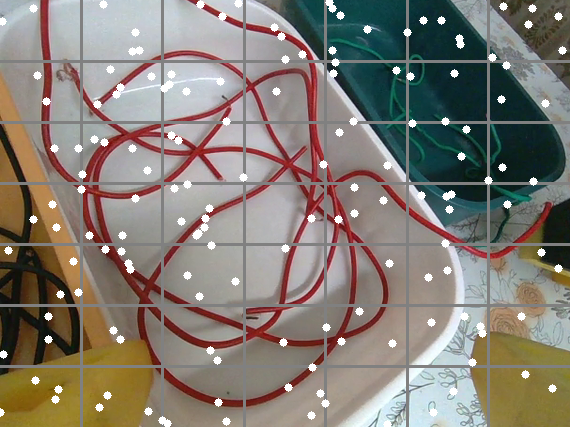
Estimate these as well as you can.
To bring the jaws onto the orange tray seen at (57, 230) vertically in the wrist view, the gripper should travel 1.3 centimetres up.
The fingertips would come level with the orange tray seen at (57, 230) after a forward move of 4.4 centimetres.
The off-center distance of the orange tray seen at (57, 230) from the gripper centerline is 8.9 centimetres left.
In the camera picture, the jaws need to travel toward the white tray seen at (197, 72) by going up.
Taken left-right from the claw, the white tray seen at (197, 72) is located 7.7 centimetres left.
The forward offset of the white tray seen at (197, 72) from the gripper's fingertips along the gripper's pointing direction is 20.7 centimetres.
